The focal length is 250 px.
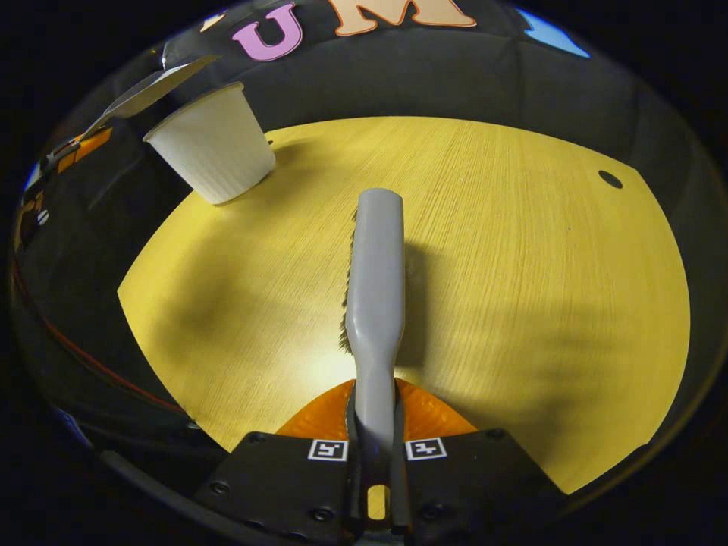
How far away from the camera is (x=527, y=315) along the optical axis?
0.151m

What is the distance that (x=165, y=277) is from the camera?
0.926 ft

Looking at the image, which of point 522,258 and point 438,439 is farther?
point 522,258

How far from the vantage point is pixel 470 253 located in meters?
0.189

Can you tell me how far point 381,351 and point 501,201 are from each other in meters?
0.205

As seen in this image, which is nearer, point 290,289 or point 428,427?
point 428,427

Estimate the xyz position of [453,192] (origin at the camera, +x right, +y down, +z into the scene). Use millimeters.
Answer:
(90, -94, 226)

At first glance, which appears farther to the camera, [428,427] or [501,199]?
[501,199]

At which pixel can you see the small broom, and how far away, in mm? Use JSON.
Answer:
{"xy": [374, 280], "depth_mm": 123}

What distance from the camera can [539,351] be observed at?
135 millimetres

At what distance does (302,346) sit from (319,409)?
0.289 ft

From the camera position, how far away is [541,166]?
8.72 inches

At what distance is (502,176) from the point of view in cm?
22.4

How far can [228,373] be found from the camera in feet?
0.603

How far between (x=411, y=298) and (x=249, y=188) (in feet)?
1.017

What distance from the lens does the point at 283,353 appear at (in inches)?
7.20

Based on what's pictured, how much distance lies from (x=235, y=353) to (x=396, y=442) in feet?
0.582

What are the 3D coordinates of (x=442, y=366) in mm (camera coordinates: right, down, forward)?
(54, 73, 151)
